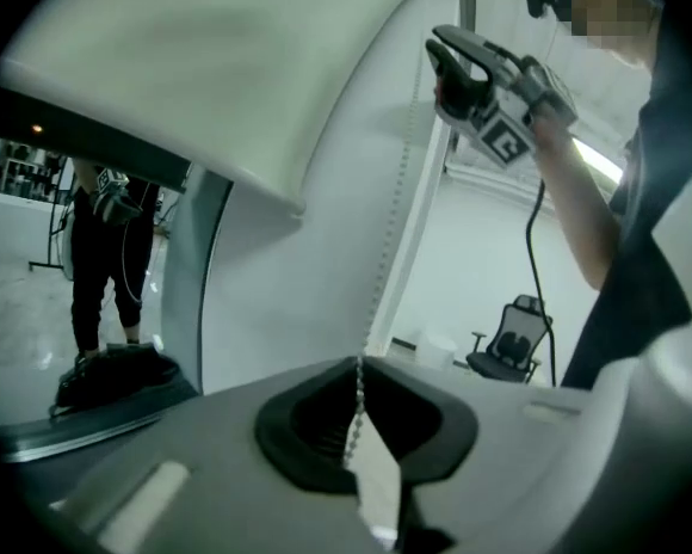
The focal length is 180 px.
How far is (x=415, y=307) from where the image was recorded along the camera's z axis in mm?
2338

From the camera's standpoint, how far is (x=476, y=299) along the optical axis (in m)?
2.049

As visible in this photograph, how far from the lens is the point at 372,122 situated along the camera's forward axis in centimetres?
20.5

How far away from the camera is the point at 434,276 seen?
2.232 metres

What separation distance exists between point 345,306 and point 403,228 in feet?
0.382

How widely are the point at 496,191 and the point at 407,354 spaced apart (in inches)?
97.50

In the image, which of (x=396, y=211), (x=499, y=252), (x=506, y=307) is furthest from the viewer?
(x=499, y=252)

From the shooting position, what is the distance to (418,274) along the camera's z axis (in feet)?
7.564

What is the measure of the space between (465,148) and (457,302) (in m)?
1.899

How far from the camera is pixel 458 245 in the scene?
2101 millimetres

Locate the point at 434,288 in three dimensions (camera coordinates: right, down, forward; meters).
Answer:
(1.178, 0.157, 2.238)

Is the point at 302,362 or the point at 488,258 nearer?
the point at 302,362

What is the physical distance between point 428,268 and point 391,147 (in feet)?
7.571

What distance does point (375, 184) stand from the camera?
0.674 feet

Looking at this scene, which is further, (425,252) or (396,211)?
(425,252)

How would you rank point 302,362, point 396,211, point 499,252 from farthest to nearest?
point 499,252 > point 302,362 > point 396,211

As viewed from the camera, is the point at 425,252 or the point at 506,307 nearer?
the point at 506,307

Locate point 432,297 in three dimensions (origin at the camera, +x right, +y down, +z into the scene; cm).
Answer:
(115.3, 28.6, 225.6)

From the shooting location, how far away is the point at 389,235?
0.657 ft

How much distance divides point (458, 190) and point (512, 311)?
167.8 centimetres

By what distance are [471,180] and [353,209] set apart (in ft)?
8.218

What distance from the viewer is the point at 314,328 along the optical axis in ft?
0.784

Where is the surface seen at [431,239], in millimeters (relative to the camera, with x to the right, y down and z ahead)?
(1135, -497, 2221)
